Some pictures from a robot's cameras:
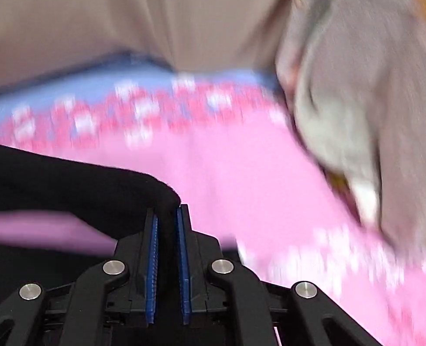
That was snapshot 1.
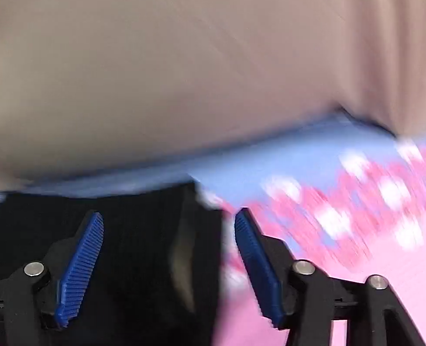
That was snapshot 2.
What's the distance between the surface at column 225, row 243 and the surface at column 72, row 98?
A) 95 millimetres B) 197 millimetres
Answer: B
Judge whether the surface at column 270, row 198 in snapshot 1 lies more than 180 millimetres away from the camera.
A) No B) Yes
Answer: B
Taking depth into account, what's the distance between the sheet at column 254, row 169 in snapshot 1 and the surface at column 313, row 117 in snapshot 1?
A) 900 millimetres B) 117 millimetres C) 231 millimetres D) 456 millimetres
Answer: B
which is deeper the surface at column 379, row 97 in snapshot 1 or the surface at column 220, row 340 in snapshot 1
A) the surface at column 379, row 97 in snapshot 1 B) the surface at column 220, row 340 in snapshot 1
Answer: A
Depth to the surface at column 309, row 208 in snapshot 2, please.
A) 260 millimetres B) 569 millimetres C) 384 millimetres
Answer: A
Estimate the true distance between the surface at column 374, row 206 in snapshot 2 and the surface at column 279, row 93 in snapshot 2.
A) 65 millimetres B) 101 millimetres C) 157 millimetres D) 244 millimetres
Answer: C
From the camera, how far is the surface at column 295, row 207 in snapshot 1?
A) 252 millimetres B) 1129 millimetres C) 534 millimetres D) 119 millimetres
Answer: A
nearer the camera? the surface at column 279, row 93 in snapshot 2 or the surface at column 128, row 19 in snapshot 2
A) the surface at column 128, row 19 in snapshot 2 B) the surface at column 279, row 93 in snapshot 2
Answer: A
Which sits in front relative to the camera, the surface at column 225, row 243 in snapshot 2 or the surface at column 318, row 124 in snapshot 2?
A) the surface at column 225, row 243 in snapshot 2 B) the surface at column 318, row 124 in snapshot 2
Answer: A
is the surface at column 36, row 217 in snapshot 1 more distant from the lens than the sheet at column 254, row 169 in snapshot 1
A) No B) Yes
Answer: A
